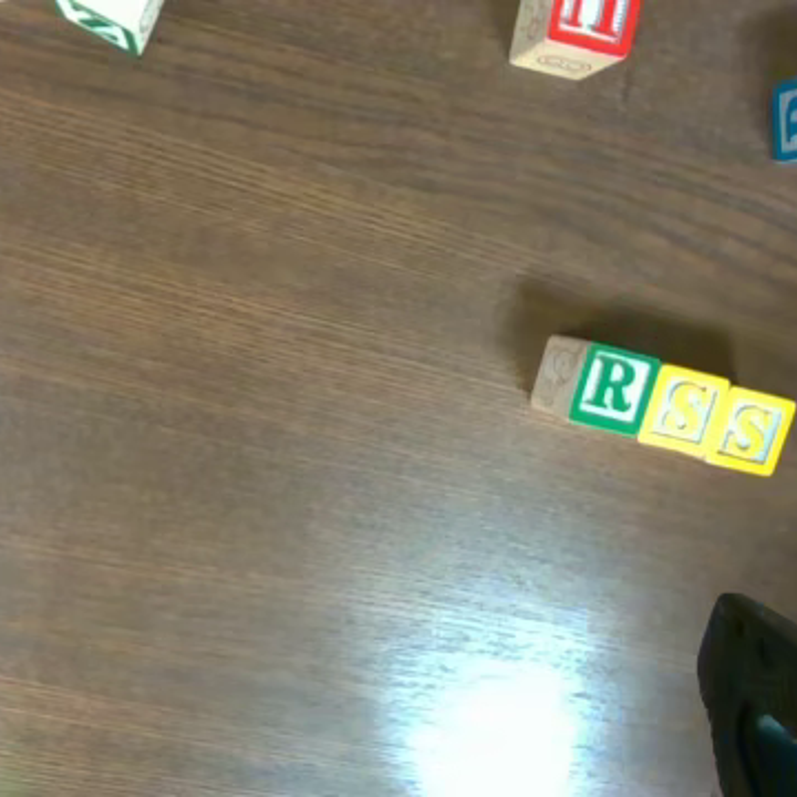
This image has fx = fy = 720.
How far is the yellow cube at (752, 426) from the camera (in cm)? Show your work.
Physical span ≈ 2.9 cm
Opposite edges: (741, 469), (761, 394)
Span in the image = √((761 - 741)² + (469 - 394)²) = 78 px
Depth = focal length · physical span / span in the image = 720 · 2.9 / 78 = 26.8 cm
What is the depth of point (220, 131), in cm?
25.5
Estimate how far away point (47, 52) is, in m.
0.24
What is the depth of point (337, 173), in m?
0.26
